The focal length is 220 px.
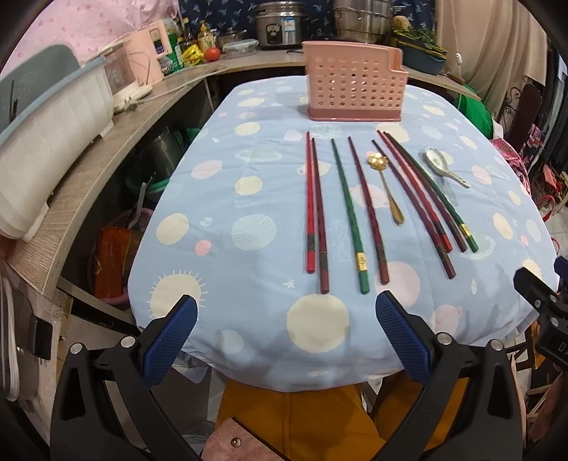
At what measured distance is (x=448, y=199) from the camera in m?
0.23

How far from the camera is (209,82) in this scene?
2.216 ft

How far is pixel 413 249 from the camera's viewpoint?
0.20m

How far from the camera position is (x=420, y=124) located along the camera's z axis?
0.34 metres

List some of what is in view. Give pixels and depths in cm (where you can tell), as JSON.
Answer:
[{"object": "pink perforated utensil holder", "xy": [355, 87], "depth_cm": 29.7}, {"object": "gold flower-bowl spoon", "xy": [385, 184], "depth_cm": 25.3}, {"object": "blue patterned tablecloth", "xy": [249, 198], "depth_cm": 25.7}, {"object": "white ceramic spoon", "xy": [442, 165], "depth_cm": 26.4}, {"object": "pink appliance", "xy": [142, 63]}, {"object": "white bin", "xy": [46, 149]}]

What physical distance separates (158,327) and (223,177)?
24.2cm

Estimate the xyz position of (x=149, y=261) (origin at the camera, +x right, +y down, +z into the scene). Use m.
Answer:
(-0.158, 0.037, 0.217)

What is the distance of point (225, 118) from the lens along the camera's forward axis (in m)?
0.40

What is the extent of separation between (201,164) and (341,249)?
24.3 cm

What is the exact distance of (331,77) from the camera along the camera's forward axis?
287 mm

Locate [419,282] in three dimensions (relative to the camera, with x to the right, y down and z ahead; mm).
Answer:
(129, 51, 177)

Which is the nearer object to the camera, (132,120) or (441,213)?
(441,213)

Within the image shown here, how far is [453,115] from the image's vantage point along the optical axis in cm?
38.5

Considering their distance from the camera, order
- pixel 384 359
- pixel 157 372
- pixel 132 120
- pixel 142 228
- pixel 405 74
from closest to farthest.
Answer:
pixel 157 372
pixel 384 359
pixel 405 74
pixel 132 120
pixel 142 228

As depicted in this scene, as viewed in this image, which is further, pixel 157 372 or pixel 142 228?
pixel 142 228

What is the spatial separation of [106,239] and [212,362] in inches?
13.76

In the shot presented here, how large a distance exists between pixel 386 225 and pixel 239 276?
162 millimetres

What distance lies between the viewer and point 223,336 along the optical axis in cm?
17.1
